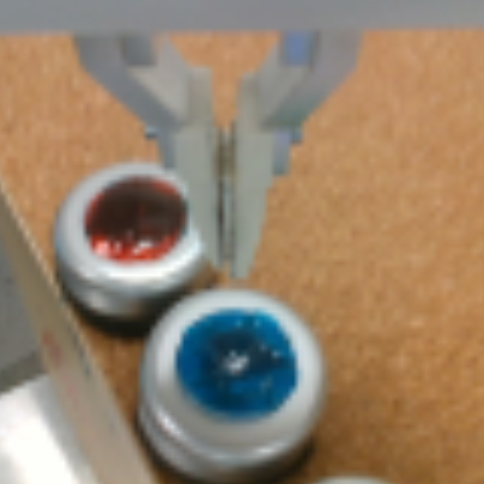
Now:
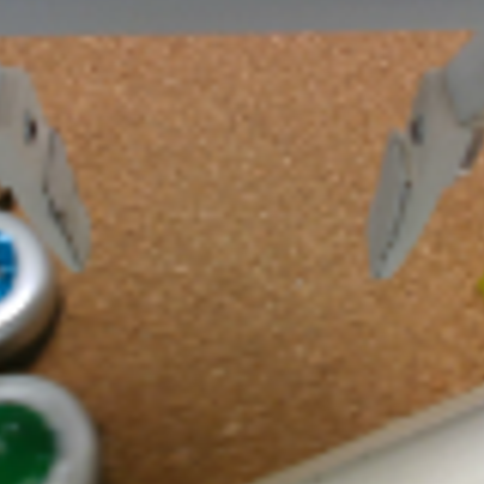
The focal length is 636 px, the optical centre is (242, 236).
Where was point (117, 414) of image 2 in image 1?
out of view
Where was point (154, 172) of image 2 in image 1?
[345, 221]
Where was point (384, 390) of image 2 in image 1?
out of view
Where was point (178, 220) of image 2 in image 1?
[391, 269]
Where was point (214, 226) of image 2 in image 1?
[431, 270]
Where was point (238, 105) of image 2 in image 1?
[402, 138]
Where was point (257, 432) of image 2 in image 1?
out of view
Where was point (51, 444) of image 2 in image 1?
out of view
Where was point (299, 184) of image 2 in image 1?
out of view
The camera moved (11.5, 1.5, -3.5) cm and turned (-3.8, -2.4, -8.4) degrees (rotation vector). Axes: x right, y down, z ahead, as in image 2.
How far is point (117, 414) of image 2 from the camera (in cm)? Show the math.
In image 1: out of view, so can't triangulate
Depth by eye: about 27.6 cm
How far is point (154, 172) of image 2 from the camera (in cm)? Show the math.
In image 1: (345, 221)
Lens distortion: small
With the camera's turn undone = (345, 221) rotated by (3.8, 2.4, 8.4) degrees = (377, 196)
Parallax in x = 377 - 154 = 223 px
Pixels from centre = 377 - 242 = 135 px
Depth = (focal length * move right - pixels from centre * move ahead) / parallax = (636 * 11.5 - 135 * (-3.5)) / 223 = (7314 - (-472.5)) / 223 = 7786.5 / 223 = 34.9 cm
